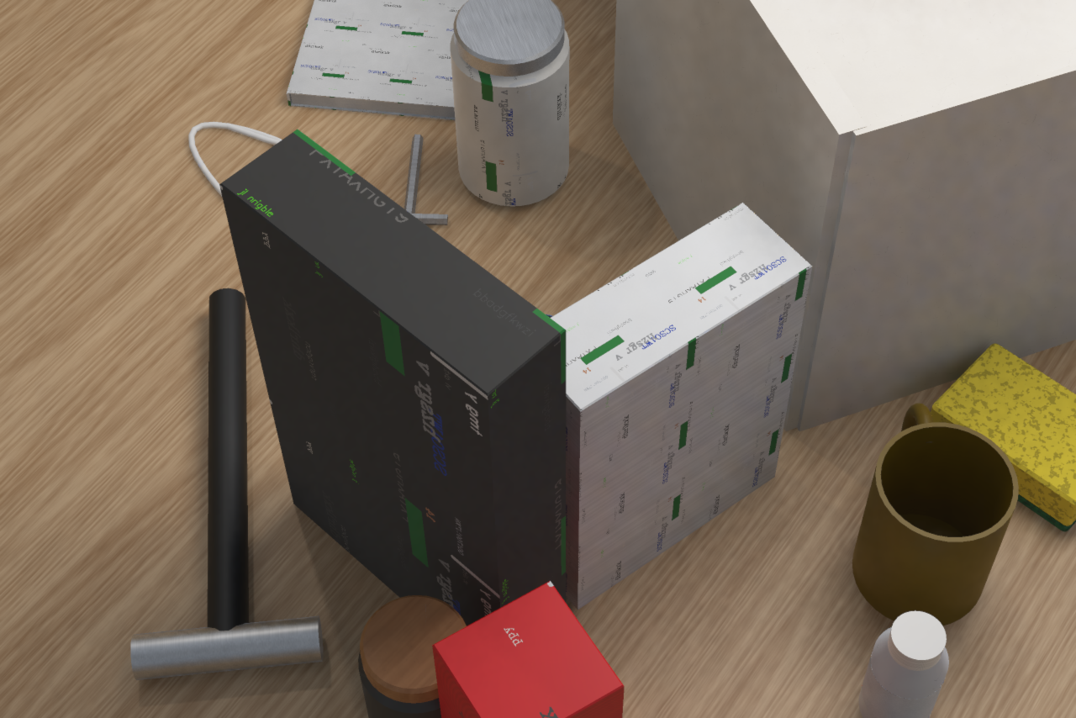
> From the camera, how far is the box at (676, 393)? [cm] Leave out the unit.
96.4
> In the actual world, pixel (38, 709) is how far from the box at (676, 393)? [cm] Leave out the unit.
42.3
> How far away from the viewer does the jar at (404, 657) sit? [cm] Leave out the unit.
92.8
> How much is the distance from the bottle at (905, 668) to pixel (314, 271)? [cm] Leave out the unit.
39.3
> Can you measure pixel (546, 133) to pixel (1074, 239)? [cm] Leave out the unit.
35.8
